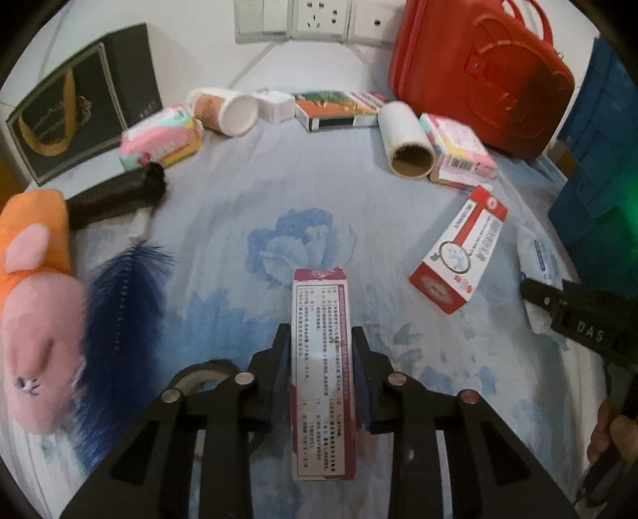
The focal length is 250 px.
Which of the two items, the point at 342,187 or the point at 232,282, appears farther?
the point at 342,187

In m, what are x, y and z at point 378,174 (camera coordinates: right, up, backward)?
(0.052, 0.083, -0.199)

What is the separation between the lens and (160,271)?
13.6cm

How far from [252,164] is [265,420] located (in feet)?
0.631

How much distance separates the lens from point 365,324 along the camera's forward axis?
5.24 inches

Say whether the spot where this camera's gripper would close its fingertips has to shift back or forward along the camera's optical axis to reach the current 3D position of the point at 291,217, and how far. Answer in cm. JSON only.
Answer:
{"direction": "forward", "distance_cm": 3.6}

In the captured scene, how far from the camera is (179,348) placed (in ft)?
0.378

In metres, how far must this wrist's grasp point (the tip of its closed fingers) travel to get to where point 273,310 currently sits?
0.028

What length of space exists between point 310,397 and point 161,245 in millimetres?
138

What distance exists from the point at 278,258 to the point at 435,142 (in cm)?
17.5

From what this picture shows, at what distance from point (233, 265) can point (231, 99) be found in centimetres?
16.6

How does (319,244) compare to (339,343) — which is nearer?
(339,343)

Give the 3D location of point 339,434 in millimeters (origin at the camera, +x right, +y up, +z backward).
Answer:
(9, -69, -87)

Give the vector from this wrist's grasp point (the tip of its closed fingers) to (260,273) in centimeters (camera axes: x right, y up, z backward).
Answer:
(-3.4, 3.3, -1.3)

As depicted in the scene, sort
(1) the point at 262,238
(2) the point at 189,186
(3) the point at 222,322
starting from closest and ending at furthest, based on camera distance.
(3) the point at 222,322 → (1) the point at 262,238 → (2) the point at 189,186

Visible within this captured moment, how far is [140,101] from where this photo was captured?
210 millimetres

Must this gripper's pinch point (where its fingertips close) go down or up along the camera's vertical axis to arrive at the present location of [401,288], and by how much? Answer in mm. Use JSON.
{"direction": "up", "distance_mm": 23}

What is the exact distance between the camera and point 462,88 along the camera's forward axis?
0.616 ft

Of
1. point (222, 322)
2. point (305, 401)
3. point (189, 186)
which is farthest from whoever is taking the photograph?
point (189, 186)

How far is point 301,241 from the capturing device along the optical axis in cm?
15.7

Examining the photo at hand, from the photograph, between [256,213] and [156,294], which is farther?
[256,213]

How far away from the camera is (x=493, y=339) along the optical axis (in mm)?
131

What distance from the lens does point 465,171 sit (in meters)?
0.187

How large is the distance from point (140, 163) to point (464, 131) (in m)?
0.319

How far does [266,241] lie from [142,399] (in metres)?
0.123

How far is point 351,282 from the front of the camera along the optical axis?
14.5 cm

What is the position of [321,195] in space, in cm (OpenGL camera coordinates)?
(0.2, 5.6, -17.9)
